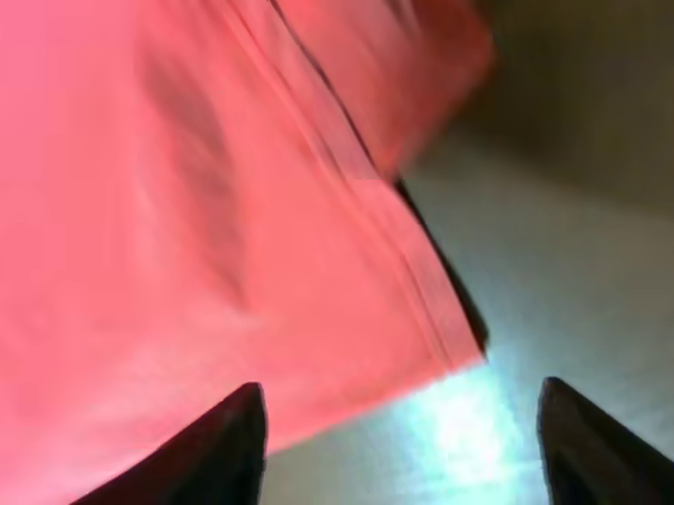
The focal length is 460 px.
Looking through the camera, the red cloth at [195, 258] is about 196 millimeters away.
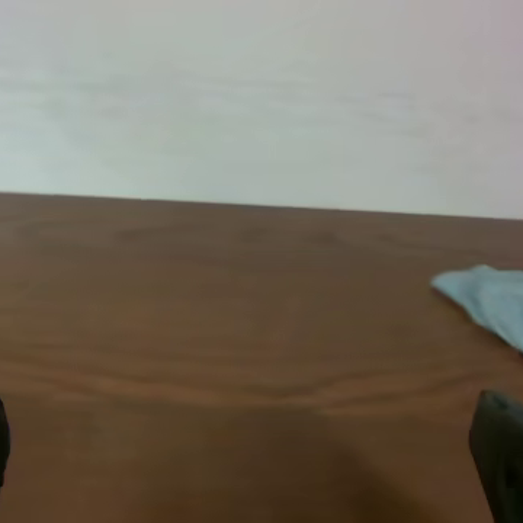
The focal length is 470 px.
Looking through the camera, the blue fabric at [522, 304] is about 435 millimeters away.
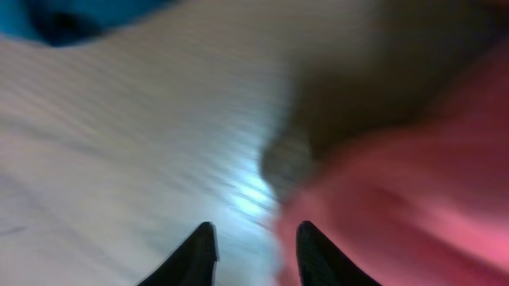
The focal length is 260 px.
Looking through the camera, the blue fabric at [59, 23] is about 139 millimeters away.
